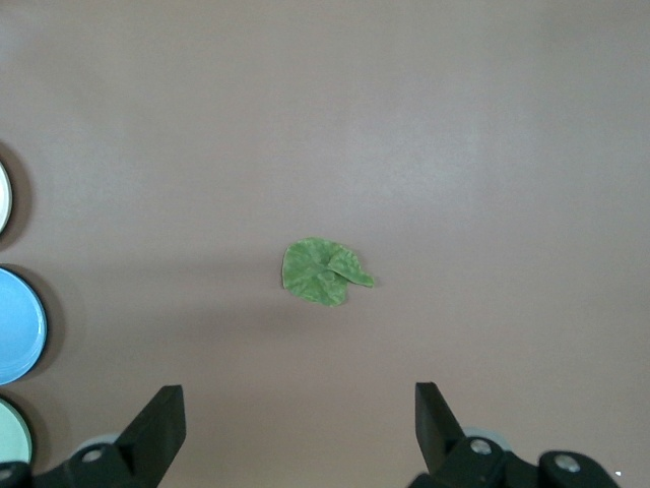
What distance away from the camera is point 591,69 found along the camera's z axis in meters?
0.57

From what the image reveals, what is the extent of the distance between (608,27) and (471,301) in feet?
1.46

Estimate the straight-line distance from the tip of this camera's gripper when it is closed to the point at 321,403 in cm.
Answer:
51.1

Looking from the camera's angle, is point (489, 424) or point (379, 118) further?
point (489, 424)

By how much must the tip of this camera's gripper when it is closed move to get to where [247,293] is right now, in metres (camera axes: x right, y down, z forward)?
(-0.116, 0.016, 0.459)

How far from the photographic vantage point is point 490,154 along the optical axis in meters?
0.59

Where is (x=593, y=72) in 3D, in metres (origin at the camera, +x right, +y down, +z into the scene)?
(0.392, -0.254, 0.573)

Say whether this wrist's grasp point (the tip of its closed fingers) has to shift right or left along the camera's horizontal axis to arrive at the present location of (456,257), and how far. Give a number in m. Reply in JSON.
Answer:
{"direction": "right", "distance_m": 0.210}

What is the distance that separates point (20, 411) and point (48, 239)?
296 mm

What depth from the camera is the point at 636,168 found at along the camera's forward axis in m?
0.58

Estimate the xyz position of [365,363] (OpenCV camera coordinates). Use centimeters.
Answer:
(6.0, 18.8, 62.7)

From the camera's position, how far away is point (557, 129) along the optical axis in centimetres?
58.2

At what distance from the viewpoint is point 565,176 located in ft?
1.93

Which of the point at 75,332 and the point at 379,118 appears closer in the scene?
the point at 379,118

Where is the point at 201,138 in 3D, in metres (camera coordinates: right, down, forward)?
(-0.193, -0.164, 0.602)

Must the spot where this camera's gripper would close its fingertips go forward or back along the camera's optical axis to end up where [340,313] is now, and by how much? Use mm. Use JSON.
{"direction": "forward", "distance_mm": 457}

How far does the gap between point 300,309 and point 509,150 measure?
15.78 inches

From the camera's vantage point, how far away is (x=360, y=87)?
0.59 meters

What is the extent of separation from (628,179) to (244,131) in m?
0.58

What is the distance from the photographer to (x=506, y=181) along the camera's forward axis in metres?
0.59

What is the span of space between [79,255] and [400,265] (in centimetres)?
51.1

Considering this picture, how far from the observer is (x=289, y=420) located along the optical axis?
640 mm

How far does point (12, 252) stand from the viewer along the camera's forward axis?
0.63 m

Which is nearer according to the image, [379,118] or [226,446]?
[379,118]

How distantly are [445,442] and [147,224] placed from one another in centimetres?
60.3
